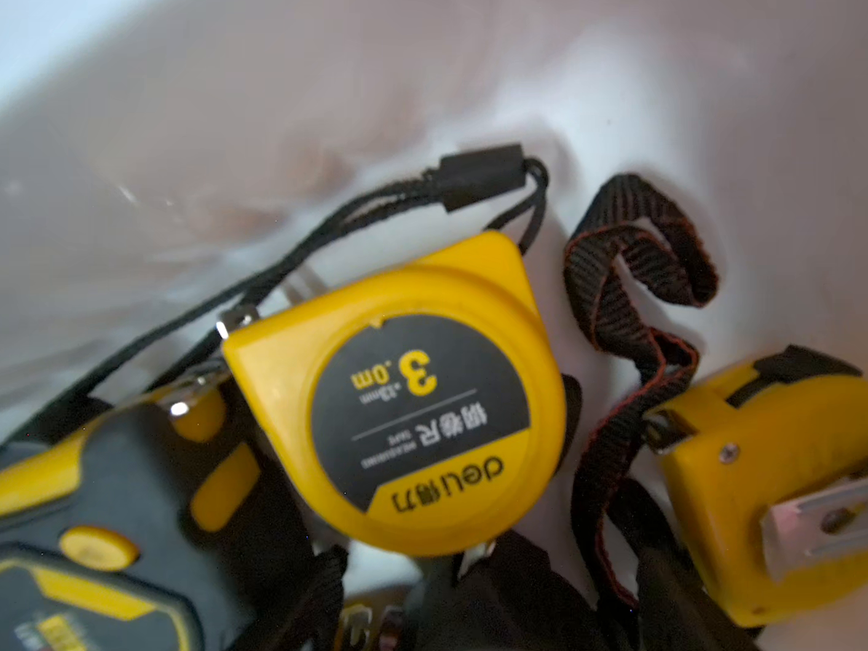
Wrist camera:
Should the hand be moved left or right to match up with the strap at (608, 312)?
right
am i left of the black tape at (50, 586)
no
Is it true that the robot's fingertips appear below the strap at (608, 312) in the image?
yes
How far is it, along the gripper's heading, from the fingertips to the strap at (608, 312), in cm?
3.2
